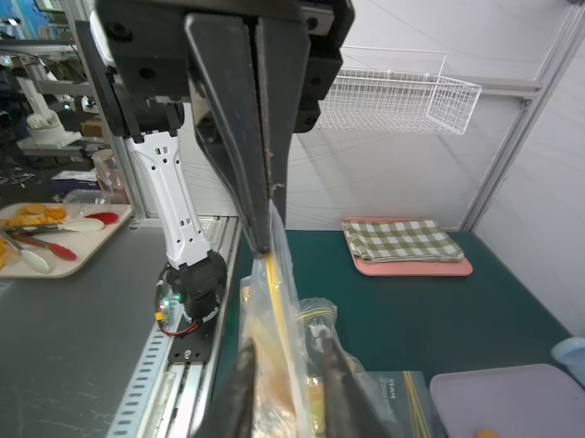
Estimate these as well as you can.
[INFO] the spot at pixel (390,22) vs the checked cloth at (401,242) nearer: The spot at pixel (390,22).
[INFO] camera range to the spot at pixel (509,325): 55.6 cm.
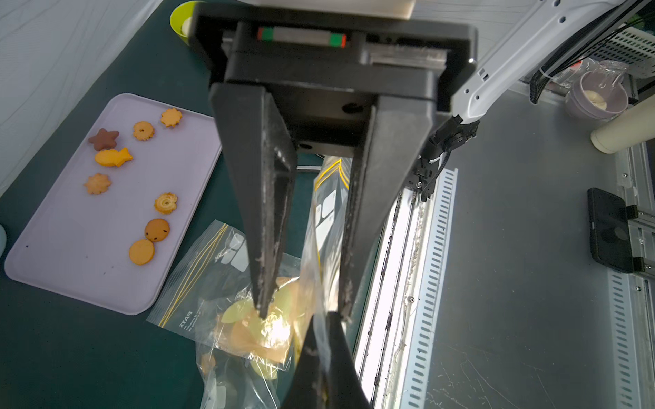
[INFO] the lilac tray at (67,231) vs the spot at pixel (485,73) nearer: The spot at pixel (485,73).
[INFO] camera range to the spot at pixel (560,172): 54.8 cm.
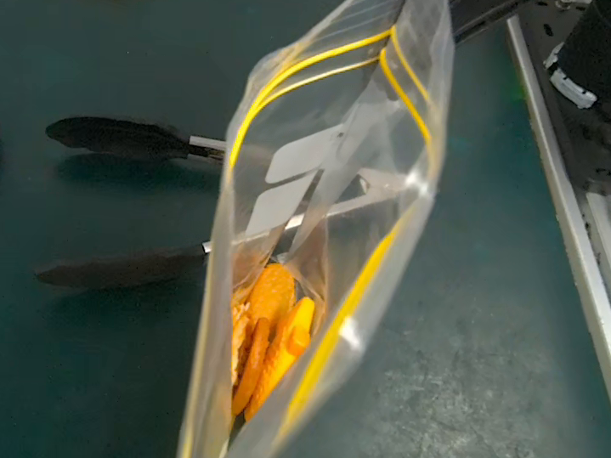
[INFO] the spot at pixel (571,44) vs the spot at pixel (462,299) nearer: The spot at pixel (462,299).
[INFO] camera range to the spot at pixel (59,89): 38.5 cm.
